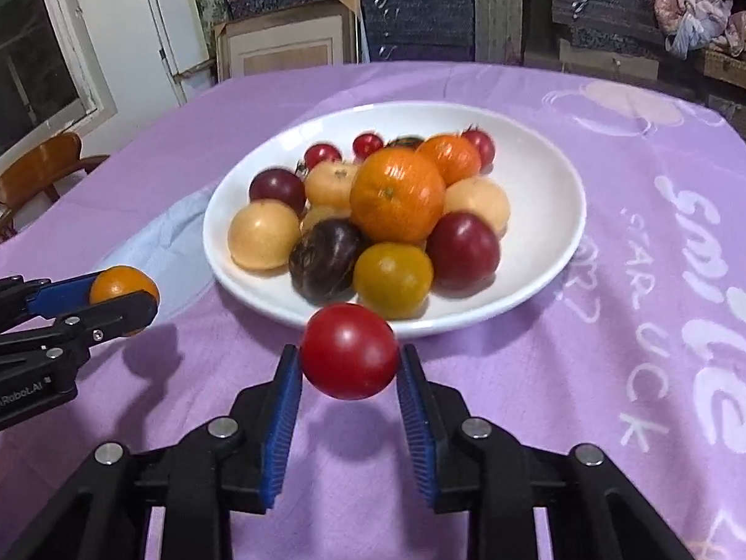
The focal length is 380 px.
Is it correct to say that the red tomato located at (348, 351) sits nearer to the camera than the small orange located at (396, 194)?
yes
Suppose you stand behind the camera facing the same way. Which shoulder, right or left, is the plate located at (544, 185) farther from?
left
